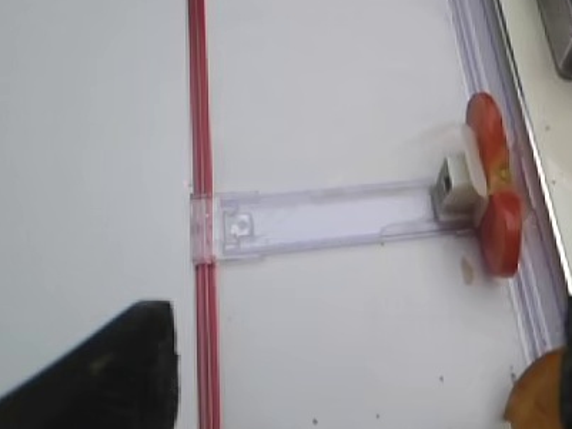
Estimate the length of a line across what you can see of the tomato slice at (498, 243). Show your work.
Physical size ≈ 4.0 cm
Opposite edges: (496, 275), (502, 193)
Size in pixels = √((502 - 496)² + (275 - 193)²) = 82 px
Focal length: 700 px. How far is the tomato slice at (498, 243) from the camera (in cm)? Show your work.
Distance = focal length × physical size / size in pixels = 700 × 4.0 / 82 = 34.1 cm
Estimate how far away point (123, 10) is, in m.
0.436
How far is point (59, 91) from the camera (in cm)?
41.0
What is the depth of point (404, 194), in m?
0.391
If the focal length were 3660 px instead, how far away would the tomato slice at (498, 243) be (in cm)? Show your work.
Distance = focal length × physical size / size in pixels = 3660 × 4.0 / 82 = 178.5 cm
